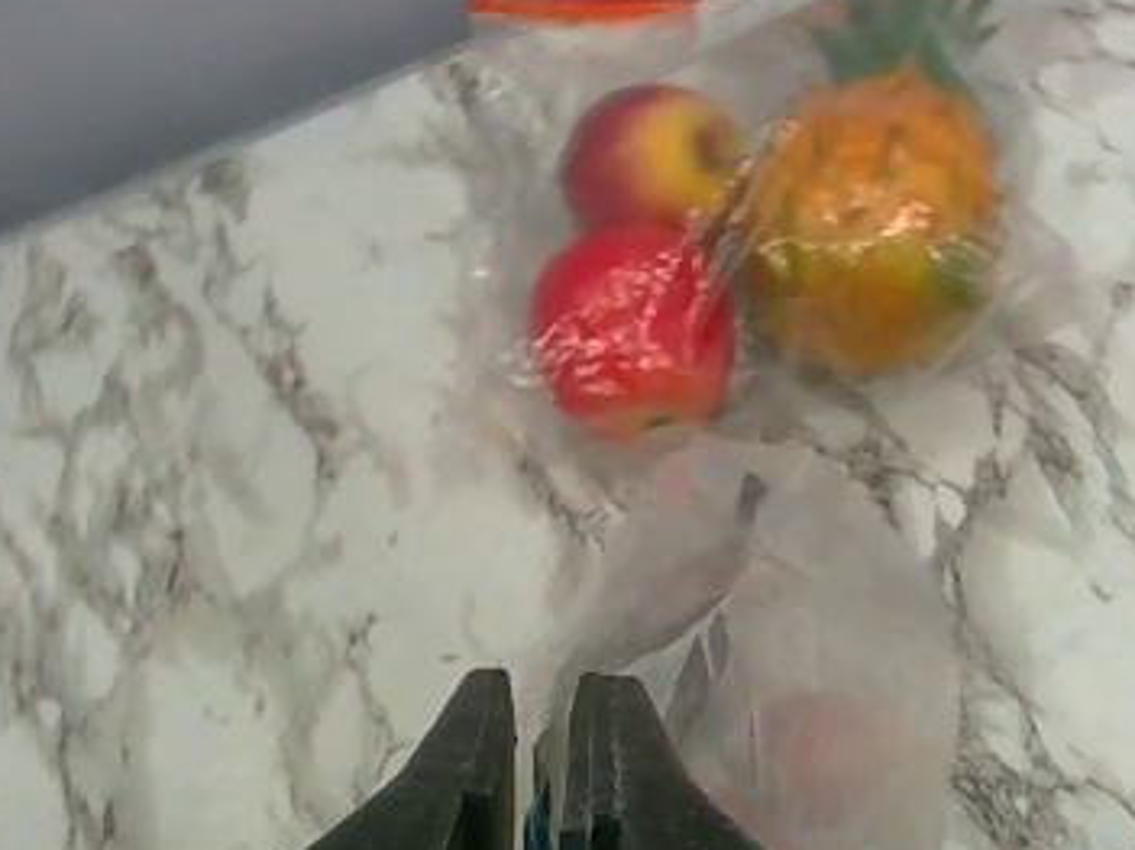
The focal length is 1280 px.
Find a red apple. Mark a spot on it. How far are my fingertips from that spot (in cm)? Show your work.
Where the fingertips would meet: at (552, 692), depth: about 14.9 cm
Red apple: at (628, 328), depth: about 44.8 cm
Forward = object depth - fingertip depth = 44.8 - 14.9 = 29.9 cm
Right of the fingertips: about 1.3 cm
Down from the fingertips: about -9.1 cm
Distance = sqrt(forward^2 + right^2 + down^2) = sqrt(29.9^2 + 1.3^2 + (-9.1)^2) = 31.3 cm
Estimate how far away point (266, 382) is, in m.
0.539
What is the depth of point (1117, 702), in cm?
45.0
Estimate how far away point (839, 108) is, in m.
0.444
